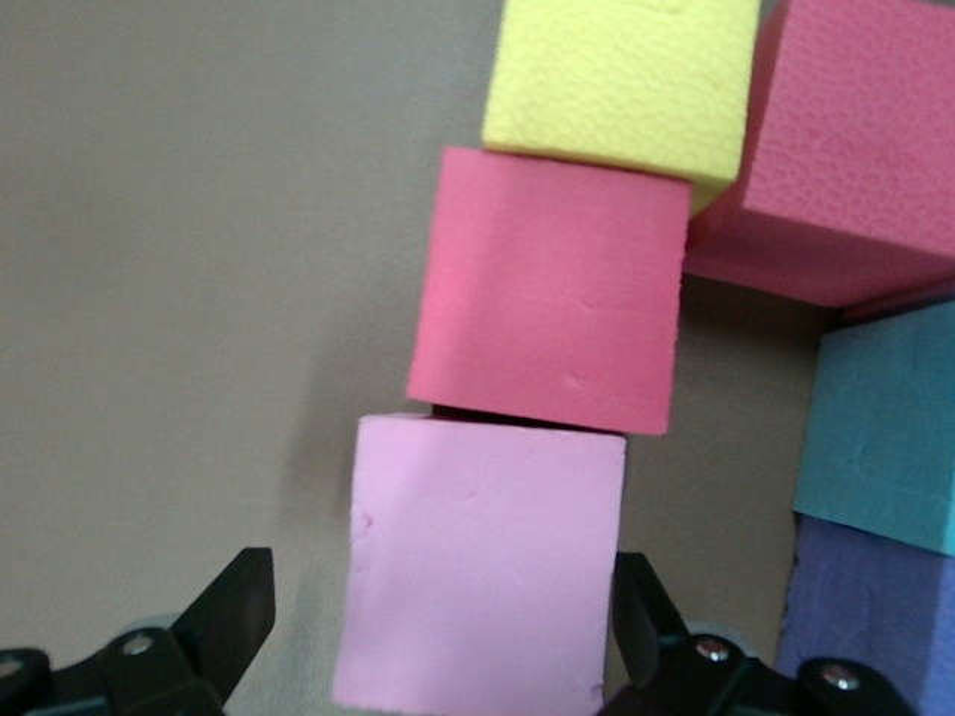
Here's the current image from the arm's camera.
What would you say the width of the pink block located at (552, 299) is?
[A] 26.9 cm
[B] 12.4 cm
[C] 5.7 cm
C
Q: distance between the purple block located at (870, 595) and the pink block located at (552, 299)?
[A] 18.0 cm
[B] 11.2 cm
[C] 28.9 cm
[D] 7.0 cm
B
Please estimate how far the light blue block located at (876, 473) lies from the pale yellow block located at (618, 82).
[A] 25.7 cm
[B] 55.1 cm
[C] 12.0 cm
C
